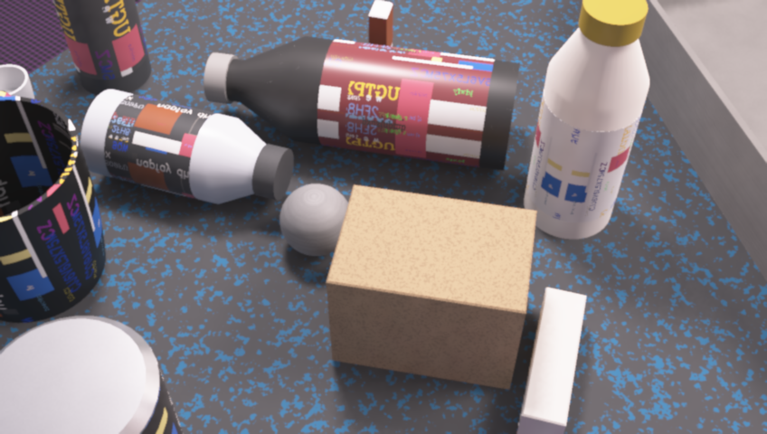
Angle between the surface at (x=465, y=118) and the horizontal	54 deg
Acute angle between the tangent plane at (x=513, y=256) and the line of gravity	90 deg
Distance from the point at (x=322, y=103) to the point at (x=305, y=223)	8 cm
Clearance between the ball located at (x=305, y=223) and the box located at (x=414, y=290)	1 cm
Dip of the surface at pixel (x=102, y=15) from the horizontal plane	90 deg
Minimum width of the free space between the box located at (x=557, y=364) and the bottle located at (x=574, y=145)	5 cm
